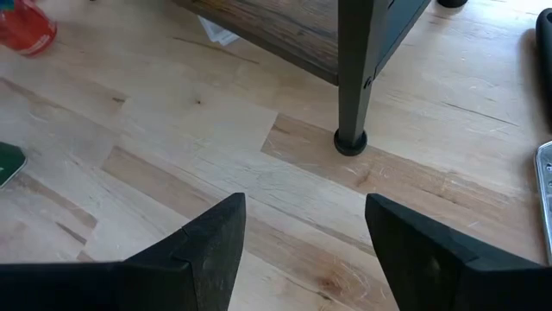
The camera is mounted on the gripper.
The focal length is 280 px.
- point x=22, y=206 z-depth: 31 cm
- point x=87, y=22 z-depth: 38 cm
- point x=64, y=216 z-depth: 30 cm
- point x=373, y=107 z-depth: 26 cm
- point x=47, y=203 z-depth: 31 cm
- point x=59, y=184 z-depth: 31 cm
